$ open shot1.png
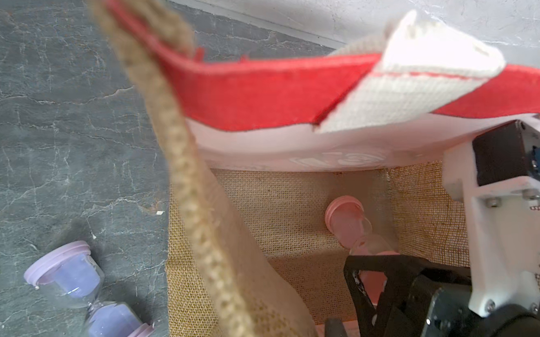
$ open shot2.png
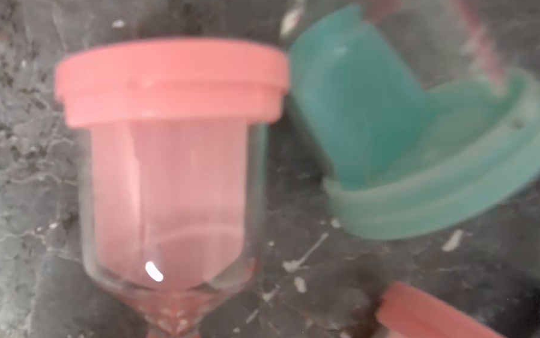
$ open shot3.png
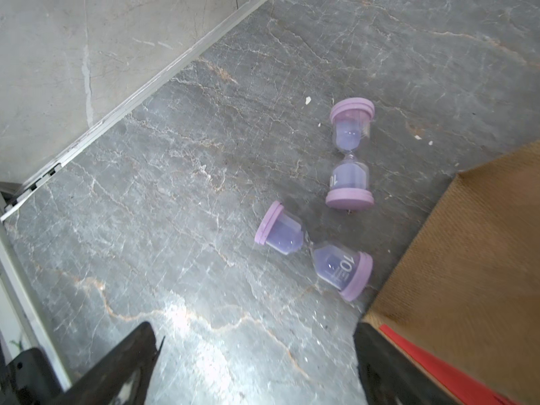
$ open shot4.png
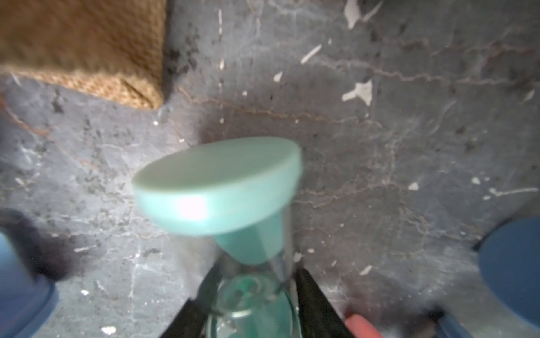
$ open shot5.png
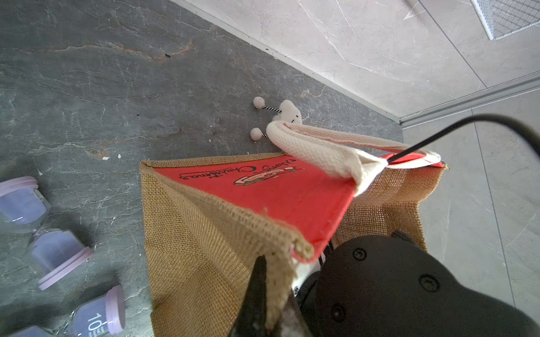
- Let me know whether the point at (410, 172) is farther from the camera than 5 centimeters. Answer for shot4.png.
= yes
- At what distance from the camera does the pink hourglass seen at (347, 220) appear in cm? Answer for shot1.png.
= 28.4
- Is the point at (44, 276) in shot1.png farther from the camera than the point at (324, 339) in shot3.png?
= yes
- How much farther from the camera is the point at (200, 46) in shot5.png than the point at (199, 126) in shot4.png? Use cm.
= 26.7
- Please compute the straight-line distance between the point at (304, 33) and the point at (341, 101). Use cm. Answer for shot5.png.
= 21.0
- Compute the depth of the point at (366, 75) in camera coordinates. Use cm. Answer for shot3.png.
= 28.5
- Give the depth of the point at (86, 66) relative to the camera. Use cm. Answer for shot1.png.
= 34.9
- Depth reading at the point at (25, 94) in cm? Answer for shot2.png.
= 8.7
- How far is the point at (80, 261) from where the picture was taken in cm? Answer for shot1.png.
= 25.7
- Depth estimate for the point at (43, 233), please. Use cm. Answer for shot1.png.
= 28.6
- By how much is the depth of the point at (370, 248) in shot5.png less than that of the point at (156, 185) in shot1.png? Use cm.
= 22.8
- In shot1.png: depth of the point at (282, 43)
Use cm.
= 41.8
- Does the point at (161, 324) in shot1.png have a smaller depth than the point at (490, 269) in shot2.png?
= no
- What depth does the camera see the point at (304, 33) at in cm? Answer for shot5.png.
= 40.3
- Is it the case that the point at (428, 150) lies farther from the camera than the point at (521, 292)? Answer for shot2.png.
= no
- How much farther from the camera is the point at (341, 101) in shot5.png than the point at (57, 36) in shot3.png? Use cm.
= 29.4
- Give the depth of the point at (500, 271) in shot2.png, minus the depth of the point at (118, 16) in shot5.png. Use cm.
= -13.8
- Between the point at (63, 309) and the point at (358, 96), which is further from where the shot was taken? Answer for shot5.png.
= point at (358, 96)
